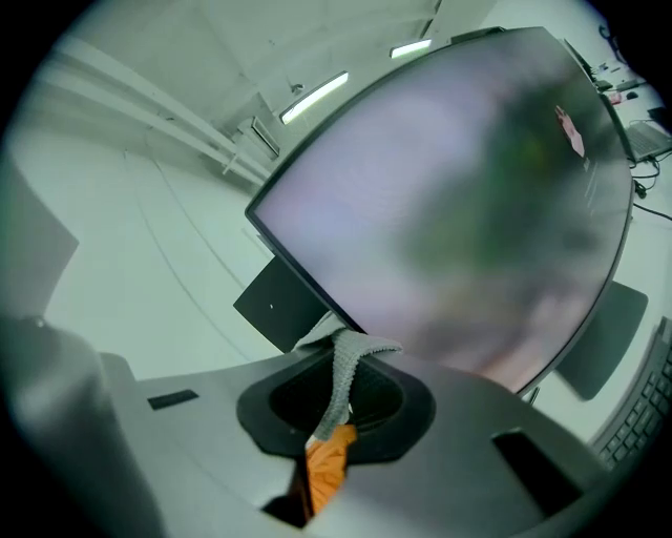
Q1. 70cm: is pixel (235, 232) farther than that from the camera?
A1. Yep

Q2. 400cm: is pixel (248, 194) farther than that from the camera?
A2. Nope

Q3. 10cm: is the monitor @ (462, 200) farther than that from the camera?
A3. Nope

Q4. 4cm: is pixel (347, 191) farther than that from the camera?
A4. Yep

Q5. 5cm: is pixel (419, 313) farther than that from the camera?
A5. Yep

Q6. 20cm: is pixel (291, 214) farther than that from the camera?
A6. Nope

